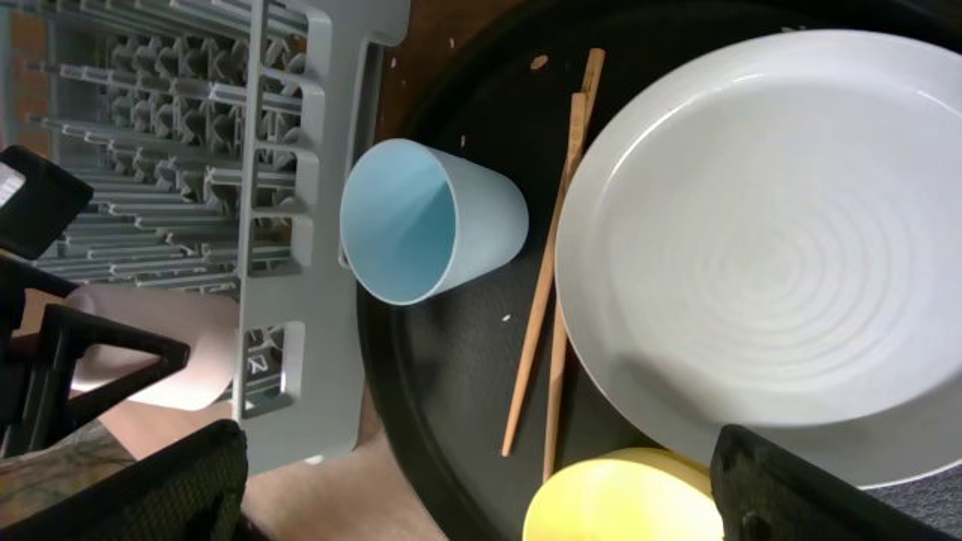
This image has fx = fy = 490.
**If you want to line up with the blue cup, is it a left or a right move? Reply in plain English.**
The answer is left.

**what depth is the blue cup at
Reply in plain English.**
Somewhere near 27.4 centimeters.

**Would a move to the left bring the gripper in line with the round tray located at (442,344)?**
Yes.

**Looking down the gripper's axis, how far ahead of the tips is the round tray? Reply in plain English.**
Roughly 20.8 centimeters ahead of the tips.

